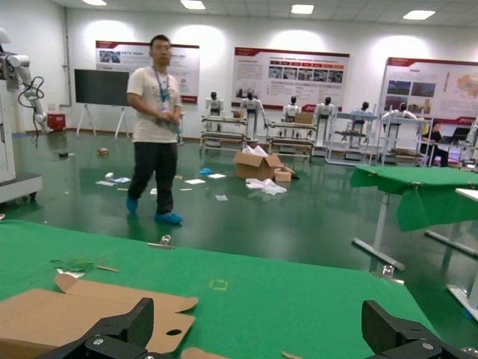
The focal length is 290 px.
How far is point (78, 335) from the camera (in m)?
0.43
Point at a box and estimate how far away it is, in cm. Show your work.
Pixel: (252, 166)
Edges: (237, 164), (275, 168)
Size in pixels = √((275 - 237)² + (168 - 164)²) = 38 px
Actual size ≈ 59.3 cm
Distance = focal length × actual size / size in pixels = 290 × 59.3 / 38 = 452.6 cm
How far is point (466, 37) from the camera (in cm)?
600.1
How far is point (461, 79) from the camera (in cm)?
611.0
